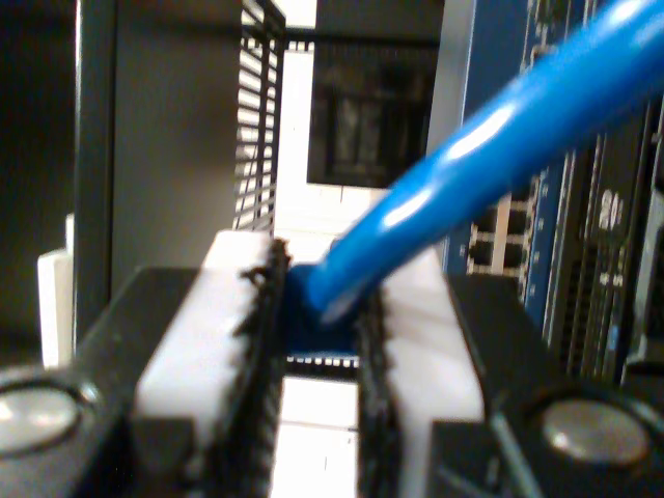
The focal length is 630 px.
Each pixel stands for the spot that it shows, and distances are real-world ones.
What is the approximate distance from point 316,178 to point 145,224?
2.550 meters

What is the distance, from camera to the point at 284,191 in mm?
2913

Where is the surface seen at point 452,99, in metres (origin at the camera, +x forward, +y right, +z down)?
(0.310, 0.055, -0.072)

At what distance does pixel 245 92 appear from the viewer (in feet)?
1.660

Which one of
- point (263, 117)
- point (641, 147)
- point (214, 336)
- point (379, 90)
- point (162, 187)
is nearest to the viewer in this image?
point (214, 336)

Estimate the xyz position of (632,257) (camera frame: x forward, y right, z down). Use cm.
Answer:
(25.4, 11.7, 0.4)

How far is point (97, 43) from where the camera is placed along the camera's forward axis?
266mm

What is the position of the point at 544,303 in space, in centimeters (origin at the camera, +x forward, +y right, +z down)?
(26.9, 8.7, 2.4)

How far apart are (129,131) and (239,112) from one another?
20.8 cm

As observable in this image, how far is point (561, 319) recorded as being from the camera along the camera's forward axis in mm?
264

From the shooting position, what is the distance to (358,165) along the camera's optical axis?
2848mm

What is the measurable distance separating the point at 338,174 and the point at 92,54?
2.602 m

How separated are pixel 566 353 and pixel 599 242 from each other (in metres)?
0.048

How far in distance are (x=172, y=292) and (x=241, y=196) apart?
445 millimetres

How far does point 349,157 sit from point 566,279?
8.570ft

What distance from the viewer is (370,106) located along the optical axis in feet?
9.212

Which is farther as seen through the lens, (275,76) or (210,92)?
(275,76)

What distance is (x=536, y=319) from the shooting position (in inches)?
10.65

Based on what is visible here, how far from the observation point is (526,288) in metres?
0.270

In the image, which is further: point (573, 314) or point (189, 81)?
point (189, 81)

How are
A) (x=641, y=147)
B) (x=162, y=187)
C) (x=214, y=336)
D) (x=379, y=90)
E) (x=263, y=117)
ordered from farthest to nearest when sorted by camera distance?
1. (x=379, y=90)
2. (x=263, y=117)
3. (x=162, y=187)
4. (x=641, y=147)
5. (x=214, y=336)

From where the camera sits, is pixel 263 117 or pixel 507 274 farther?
pixel 263 117

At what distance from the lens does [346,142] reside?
2.825 meters
